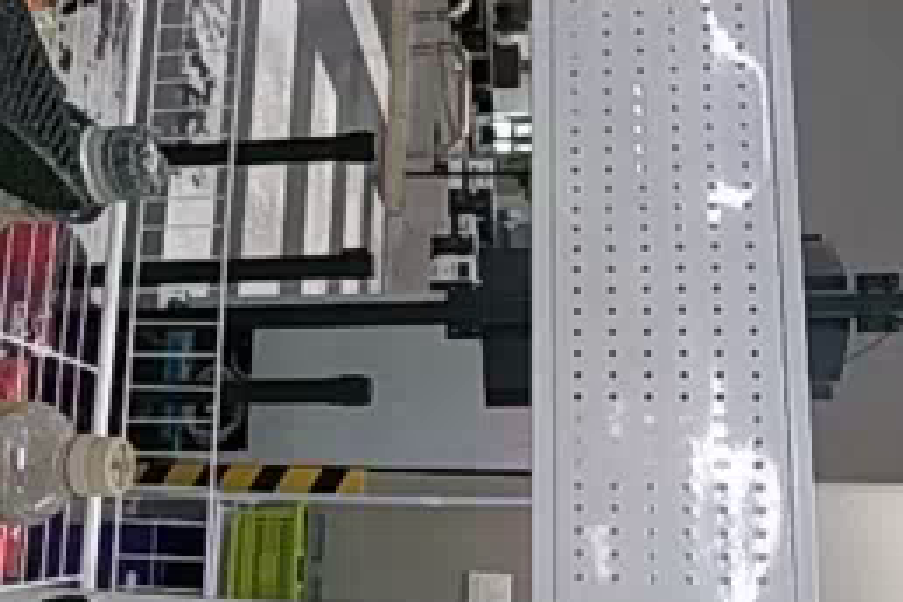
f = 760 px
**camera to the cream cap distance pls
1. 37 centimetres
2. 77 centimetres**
1.

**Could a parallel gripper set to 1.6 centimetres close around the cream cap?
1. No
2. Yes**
1.

